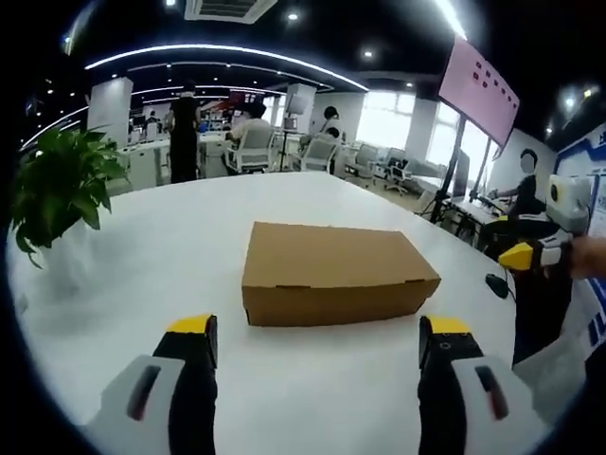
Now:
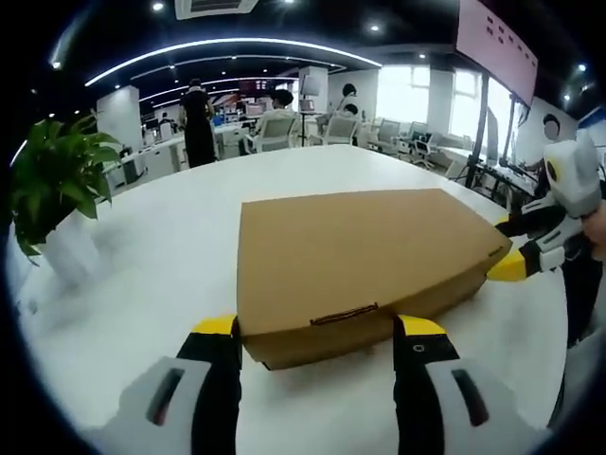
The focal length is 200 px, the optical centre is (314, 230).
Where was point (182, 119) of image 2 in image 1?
[169, 122]
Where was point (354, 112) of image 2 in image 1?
[335, 135]
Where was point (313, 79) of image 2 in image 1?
[301, 98]
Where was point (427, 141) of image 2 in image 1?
[403, 168]
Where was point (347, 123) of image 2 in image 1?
[326, 147]
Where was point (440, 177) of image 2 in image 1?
[407, 212]
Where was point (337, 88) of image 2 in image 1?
[321, 108]
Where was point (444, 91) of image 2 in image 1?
[426, 119]
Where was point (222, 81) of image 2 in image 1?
[212, 87]
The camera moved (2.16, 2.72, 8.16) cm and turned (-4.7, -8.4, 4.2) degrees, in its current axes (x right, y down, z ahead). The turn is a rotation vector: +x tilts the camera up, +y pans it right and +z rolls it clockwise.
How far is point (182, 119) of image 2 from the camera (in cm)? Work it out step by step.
Same point in image 1: (169, 122)
Lens distortion: too large to triangulate
Depth by eye ≈ 179.8 cm
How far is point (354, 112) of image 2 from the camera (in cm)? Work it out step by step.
Same point in image 1: (335, 135)
Lens distortion: too large to triangulate
Depth by eye ≈ 259.4 cm
